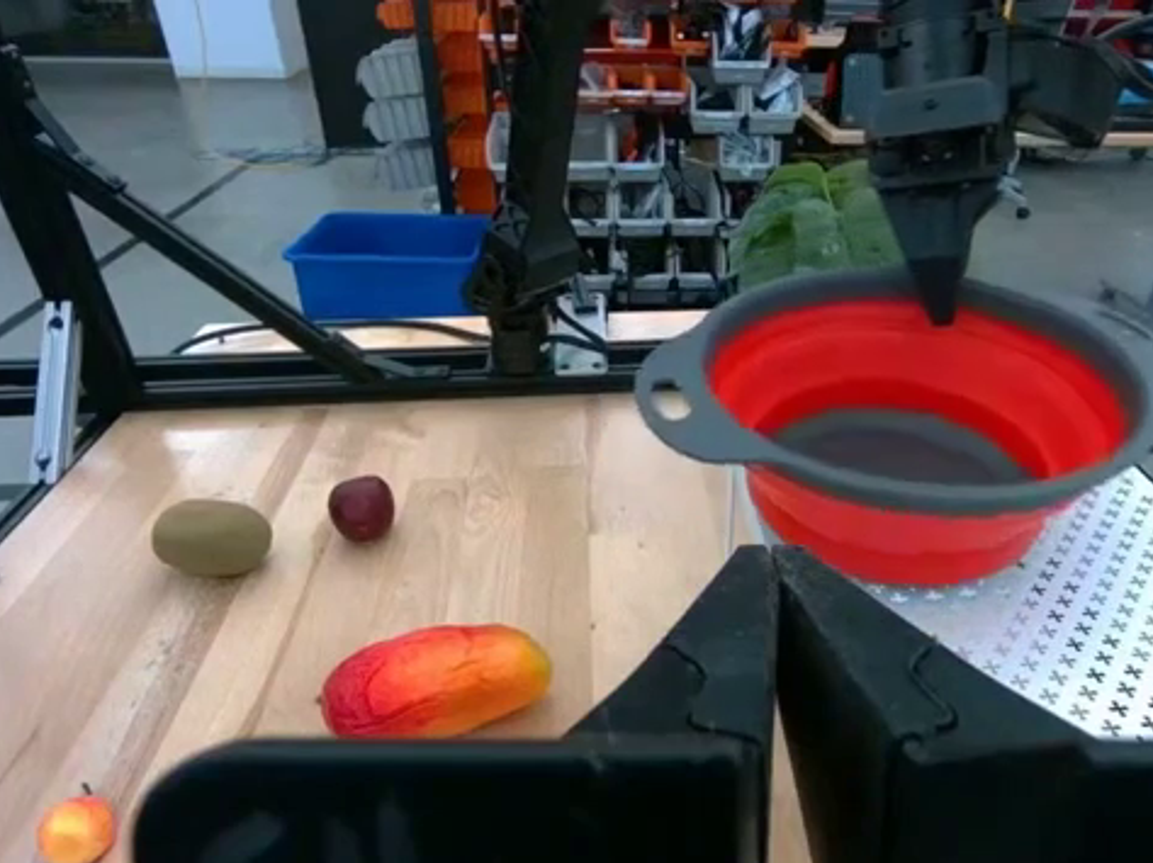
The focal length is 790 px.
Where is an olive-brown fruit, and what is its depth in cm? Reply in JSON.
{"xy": [212, 533], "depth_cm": 51.3}
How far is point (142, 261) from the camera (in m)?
3.142
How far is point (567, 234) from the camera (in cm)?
69.8
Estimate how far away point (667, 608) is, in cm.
51.9
